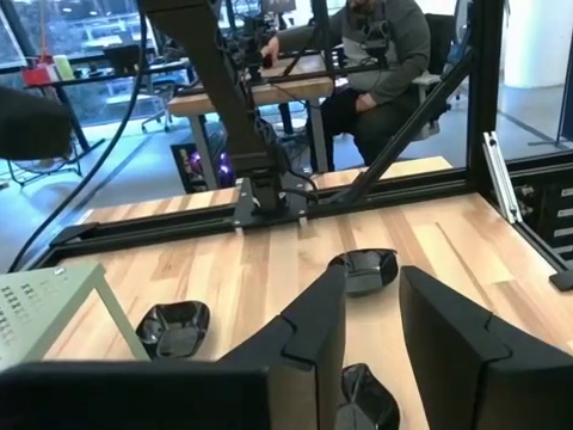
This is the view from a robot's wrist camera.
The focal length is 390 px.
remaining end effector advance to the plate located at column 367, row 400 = 6.3 inches.
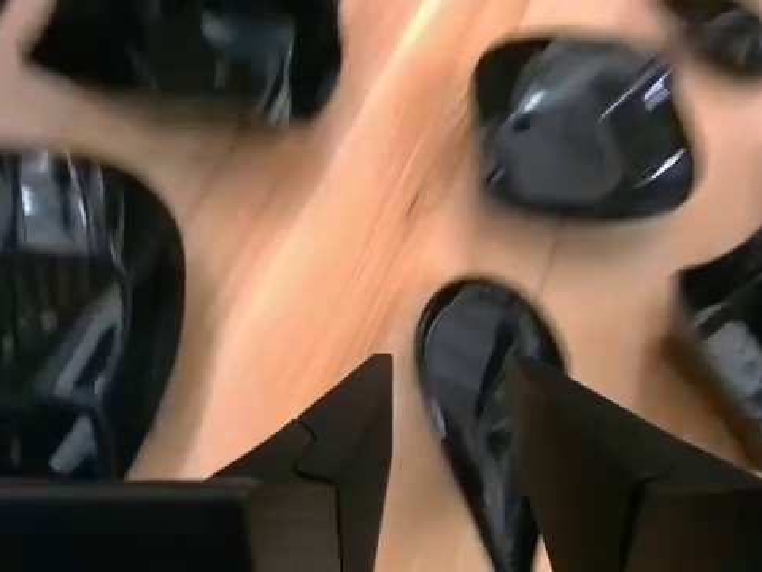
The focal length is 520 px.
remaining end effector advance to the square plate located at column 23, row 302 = 0.7 inches.
